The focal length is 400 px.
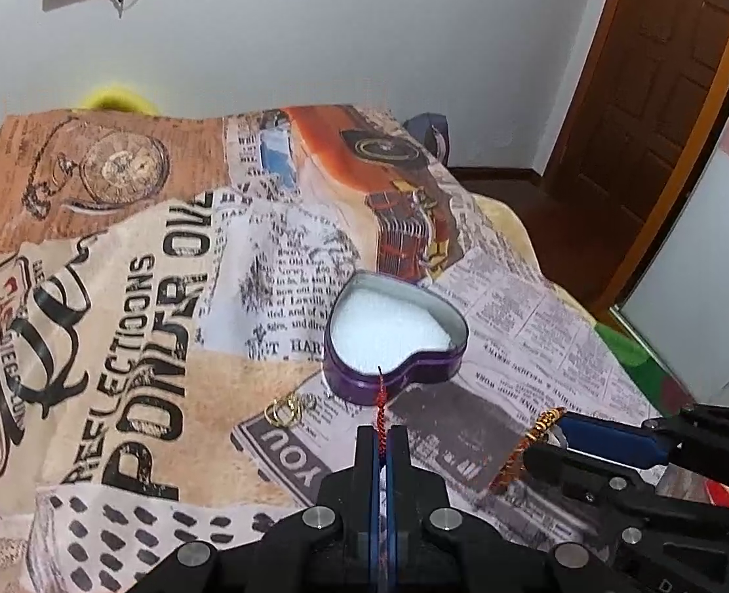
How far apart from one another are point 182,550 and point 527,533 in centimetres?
19.5

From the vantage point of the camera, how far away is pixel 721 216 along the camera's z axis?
2.566 ft

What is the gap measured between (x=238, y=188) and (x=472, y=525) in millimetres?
423

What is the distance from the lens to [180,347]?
0.244 metres

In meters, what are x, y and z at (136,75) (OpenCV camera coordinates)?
(-0.725, -0.721, 0.989)

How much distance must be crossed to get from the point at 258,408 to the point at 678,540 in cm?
23.3

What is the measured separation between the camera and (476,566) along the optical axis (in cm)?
5.9

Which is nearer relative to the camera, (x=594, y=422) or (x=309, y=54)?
(x=594, y=422)

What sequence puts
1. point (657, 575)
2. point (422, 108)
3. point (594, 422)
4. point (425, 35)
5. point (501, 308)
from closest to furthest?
point (657, 575) → point (594, 422) → point (501, 308) → point (425, 35) → point (422, 108)

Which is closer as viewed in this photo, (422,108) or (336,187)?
(336,187)

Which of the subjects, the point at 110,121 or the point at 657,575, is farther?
the point at 110,121

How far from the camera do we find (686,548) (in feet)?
0.249

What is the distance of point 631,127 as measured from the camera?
147.1 centimetres

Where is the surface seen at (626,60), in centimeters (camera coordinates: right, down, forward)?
(120.8, -117.1, 137.1)

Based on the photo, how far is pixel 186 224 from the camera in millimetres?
325

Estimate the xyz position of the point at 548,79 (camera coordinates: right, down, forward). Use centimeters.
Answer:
(91.9, -115.1, 170.6)

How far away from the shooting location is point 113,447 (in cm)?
16.5

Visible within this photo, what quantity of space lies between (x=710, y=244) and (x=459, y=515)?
1.244 metres

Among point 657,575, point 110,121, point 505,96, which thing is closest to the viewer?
point 657,575

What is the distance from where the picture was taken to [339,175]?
59.0 cm

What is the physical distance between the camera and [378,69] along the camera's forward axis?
136.4 cm

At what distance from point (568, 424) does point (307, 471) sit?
144mm

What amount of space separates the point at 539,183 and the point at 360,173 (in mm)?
1858
